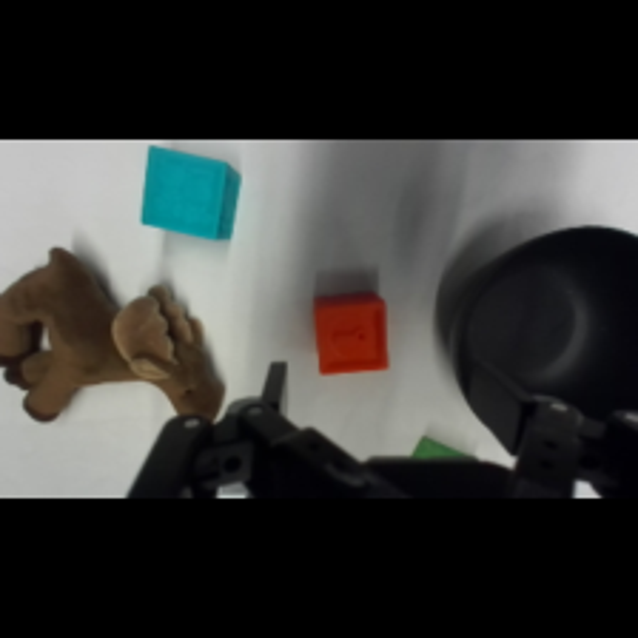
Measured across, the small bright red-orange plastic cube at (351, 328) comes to 2 inches.
